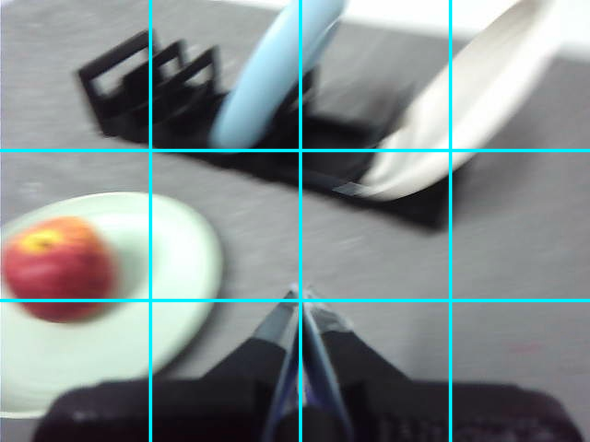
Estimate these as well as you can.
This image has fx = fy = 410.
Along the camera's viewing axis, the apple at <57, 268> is 268 mm out.
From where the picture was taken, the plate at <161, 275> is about 343 mm away.
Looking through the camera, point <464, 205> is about 402 mm away.
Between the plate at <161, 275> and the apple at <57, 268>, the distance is 86 mm.
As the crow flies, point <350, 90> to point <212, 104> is 184 mm.
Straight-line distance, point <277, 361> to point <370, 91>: 515 mm.
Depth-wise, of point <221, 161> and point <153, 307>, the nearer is point <153, 307>.
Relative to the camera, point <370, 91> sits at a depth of 551 mm.
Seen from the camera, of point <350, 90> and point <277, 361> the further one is point <350, 90>.
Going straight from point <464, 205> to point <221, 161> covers 246 mm.
